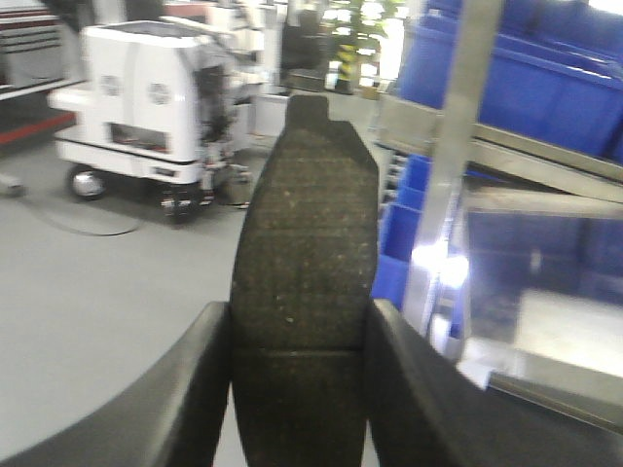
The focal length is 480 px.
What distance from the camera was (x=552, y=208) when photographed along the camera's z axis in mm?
804

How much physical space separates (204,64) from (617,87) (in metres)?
1.582

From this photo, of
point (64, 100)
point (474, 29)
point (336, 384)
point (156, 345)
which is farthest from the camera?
point (64, 100)

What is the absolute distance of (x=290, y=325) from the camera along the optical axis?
0.112 meters

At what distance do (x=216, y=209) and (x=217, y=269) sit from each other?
54.3cm

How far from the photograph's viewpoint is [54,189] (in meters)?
2.520

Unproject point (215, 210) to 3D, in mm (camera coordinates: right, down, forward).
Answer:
(-438, -18, 2469)

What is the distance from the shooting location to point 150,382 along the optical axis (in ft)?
0.270

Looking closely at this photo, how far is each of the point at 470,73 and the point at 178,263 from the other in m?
1.477

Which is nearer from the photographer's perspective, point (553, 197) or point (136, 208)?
point (553, 197)

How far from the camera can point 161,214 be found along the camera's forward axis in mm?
2388

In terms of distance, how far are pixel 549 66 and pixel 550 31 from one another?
27.8 centimetres

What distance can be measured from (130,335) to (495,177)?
125.2cm

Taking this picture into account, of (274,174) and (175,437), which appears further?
(274,174)

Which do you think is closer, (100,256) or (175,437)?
(175,437)

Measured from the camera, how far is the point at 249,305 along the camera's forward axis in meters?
0.112

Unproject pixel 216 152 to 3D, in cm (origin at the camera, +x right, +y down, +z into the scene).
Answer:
(-41.9, -31.0, 239.3)

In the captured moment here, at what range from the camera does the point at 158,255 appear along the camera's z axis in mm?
2058

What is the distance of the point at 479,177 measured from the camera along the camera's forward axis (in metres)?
0.970

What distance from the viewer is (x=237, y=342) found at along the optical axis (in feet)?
0.367

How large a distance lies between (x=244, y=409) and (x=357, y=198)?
5.7cm

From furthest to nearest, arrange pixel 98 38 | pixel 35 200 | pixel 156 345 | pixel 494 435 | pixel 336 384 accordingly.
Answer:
pixel 35 200 > pixel 98 38 > pixel 156 345 > pixel 336 384 > pixel 494 435

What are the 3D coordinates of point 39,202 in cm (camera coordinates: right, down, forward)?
(-128.5, -5.6, 237.5)
